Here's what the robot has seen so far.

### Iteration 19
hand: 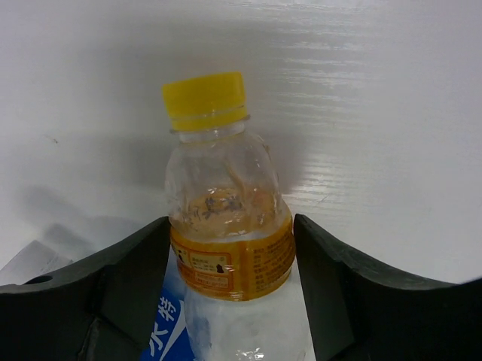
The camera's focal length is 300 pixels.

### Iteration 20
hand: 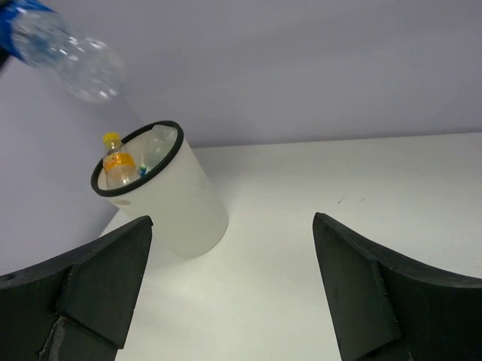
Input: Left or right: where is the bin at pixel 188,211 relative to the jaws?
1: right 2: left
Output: 2
